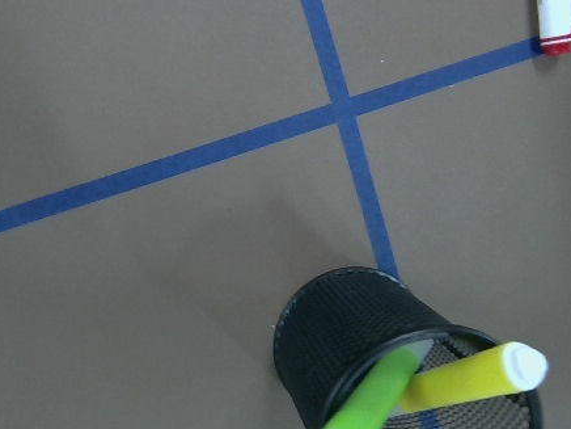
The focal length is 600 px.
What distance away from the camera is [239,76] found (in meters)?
0.29

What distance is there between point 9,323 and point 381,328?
0.18 meters

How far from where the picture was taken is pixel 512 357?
0.21 meters

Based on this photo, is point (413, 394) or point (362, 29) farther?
point (362, 29)

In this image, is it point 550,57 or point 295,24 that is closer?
point 295,24

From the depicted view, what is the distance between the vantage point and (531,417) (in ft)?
0.81

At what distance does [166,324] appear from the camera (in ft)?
0.99

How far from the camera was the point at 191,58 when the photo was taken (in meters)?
0.28

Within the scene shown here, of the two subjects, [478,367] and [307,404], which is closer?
[478,367]

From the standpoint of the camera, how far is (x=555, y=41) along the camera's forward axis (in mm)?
306

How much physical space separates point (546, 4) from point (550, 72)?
36 mm

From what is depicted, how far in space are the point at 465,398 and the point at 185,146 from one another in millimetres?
164

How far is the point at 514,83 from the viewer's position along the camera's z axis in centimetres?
31.8

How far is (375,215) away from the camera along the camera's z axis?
315 mm

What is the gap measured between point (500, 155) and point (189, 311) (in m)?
0.18

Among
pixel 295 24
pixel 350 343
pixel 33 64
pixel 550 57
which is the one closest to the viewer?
pixel 350 343

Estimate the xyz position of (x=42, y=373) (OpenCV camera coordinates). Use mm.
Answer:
(-120, 79, 294)

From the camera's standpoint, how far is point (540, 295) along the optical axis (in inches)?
13.51

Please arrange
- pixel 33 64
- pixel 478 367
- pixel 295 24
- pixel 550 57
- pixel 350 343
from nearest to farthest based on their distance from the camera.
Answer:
pixel 478 367, pixel 350 343, pixel 33 64, pixel 295 24, pixel 550 57

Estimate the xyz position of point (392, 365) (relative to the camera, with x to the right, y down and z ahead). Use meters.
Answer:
(0.046, 0.065, 0.266)

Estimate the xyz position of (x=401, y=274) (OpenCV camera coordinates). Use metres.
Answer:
(0.061, 0.032, 0.324)

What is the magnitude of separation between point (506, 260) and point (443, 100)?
9.4 centimetres
